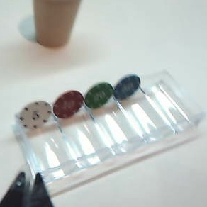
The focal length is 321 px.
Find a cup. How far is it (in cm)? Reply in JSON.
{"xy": [57, 9], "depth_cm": 41.1}
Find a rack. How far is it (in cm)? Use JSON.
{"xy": [110, 130], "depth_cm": 36.7}
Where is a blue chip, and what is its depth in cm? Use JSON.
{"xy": [126, 86], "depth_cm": 39.1}
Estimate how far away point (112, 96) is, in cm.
40.4
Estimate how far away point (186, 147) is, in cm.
36.2
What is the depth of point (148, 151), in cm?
35.3
